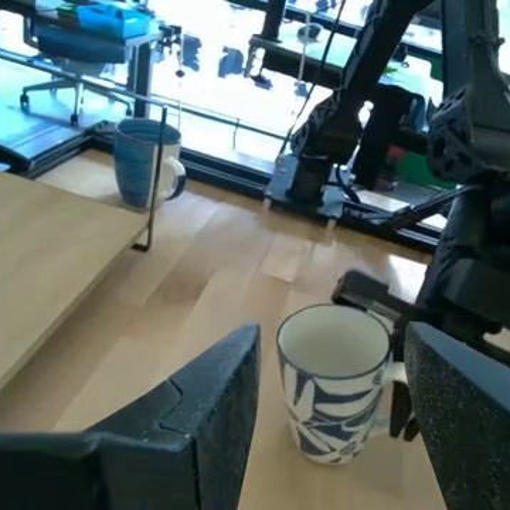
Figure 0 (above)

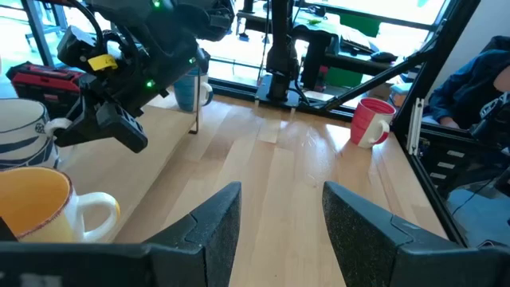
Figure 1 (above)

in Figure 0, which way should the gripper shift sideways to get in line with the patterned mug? right
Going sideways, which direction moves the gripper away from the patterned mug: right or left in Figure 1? right
